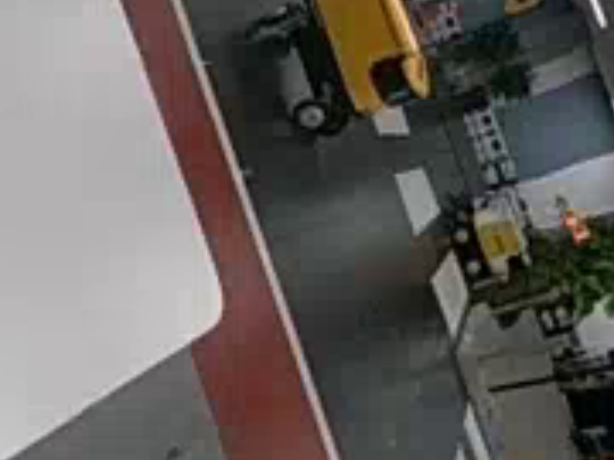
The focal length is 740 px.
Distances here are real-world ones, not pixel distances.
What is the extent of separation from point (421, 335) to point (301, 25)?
8.040ft

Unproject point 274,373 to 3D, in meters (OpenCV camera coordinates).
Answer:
(-0.140, 0.565, 2.990)

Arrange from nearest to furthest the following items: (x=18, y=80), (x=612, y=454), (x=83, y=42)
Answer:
1. (x=18, y=80)
2. (x=83, y=42)
3. (x=612, y=454)

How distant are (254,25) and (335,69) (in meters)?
0.541

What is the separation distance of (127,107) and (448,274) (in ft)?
23.498

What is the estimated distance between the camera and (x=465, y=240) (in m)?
8.917

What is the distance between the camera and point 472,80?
1386.2cm

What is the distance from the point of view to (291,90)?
4534mm

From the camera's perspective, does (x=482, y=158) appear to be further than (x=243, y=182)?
Yes

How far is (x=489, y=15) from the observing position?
43.030 ft

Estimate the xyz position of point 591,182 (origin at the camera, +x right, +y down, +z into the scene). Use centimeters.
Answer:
(479.3, -85.1, 1391.2)

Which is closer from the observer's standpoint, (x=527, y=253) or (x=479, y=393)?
(x=479, y=393)

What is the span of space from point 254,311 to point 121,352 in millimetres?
2521

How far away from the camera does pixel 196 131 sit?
2974 mm

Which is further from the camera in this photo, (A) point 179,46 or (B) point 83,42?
(A) point 179,46

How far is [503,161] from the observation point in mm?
14208

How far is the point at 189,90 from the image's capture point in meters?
3.023

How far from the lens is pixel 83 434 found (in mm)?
1796

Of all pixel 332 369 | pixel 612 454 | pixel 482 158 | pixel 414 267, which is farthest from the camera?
pixel 482 158

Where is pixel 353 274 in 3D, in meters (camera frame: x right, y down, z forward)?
(0.243, 0.253, 4.439)

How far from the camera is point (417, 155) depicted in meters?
8.352

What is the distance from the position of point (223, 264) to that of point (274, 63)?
76.20 inches

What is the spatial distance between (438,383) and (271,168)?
2531 millimetres
